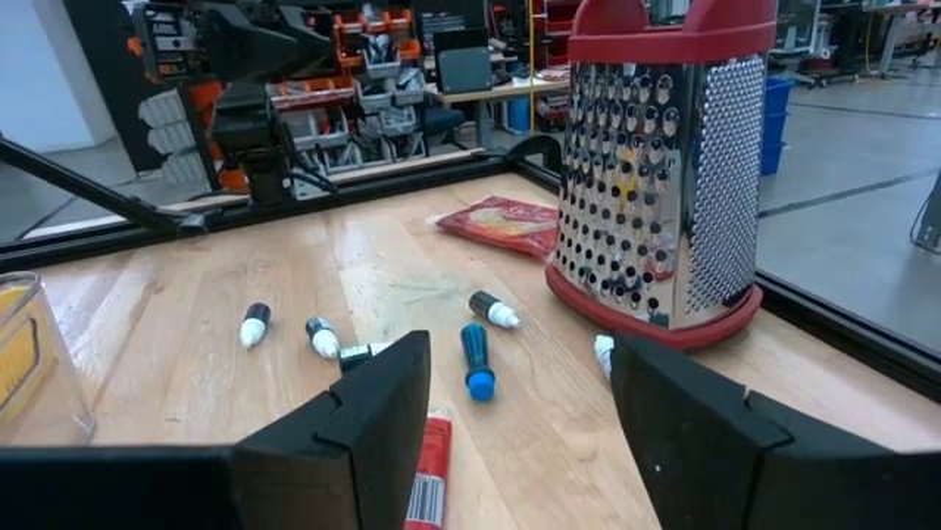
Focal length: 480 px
Question: If the camera faces along -z, as in OpenGL, which would have the larger z coordinate, the red popcorn pack seen at (507,223) or the red packet seen at (427,505)?
Answer: the red packet

Question: Rotate this image 180 degrees: would the red packet seen at (427,505) then appear higher than the red popcorn pack seen at (507,223)?
Answer: yes

